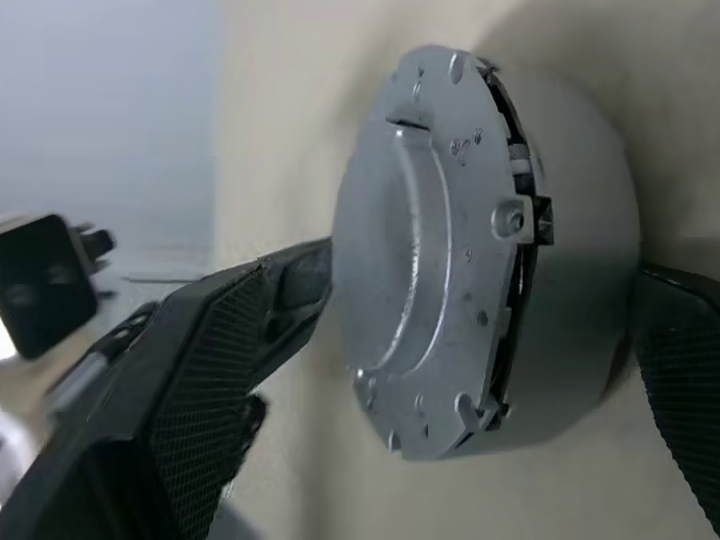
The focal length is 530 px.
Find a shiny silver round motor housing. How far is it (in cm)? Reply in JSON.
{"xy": [487, 232], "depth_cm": 8.5}
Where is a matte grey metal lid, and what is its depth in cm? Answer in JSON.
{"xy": [431, 216], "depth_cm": 10.2}
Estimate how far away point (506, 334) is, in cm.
8.3
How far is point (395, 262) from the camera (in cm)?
11.3
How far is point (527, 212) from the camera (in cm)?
7.9
